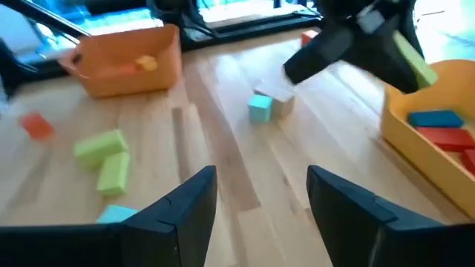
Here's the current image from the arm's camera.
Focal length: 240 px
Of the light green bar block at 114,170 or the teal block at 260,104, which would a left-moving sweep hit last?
The light green bar block
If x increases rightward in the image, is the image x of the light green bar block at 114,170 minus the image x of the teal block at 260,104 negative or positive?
Negative
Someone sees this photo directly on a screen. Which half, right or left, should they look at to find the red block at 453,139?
Right
